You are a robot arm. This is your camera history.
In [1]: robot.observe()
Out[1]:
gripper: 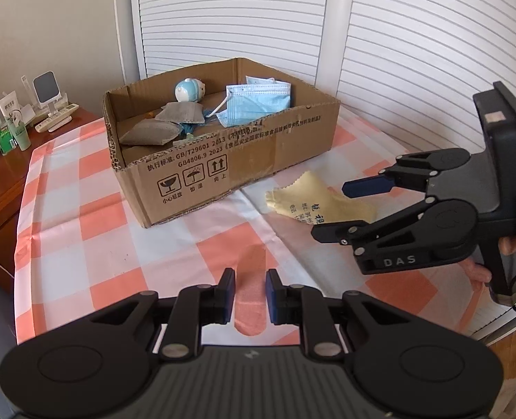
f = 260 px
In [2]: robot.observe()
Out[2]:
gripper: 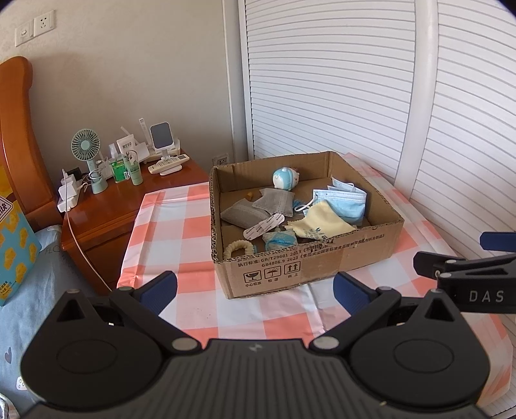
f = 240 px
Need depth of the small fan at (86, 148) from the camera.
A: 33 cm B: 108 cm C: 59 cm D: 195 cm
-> C: 59 cm
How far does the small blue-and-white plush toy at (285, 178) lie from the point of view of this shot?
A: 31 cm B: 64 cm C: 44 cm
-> C: 44 cm
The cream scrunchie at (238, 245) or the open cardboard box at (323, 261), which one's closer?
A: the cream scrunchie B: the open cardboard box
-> B: the open cardboard box
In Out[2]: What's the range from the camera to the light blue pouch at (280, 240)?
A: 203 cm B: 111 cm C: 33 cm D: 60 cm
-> C: 33 cm
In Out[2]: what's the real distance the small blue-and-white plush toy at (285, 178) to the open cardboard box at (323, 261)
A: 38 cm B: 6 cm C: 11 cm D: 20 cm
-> D: 20 cm
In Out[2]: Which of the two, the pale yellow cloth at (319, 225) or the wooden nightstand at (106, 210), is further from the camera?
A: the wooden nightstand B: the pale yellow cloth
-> A: the wooden nightstand
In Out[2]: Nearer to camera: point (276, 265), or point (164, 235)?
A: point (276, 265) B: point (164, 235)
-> A: point (276, 265)
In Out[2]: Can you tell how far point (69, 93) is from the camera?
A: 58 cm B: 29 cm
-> A: 58 cm
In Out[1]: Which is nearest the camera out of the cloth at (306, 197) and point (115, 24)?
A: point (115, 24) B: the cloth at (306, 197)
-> B: the cloth at (306, 197)
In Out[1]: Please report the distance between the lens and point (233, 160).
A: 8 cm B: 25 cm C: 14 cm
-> B: 25 cm
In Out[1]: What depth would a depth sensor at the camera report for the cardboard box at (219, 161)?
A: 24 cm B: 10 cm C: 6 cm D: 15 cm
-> A: 24 cm
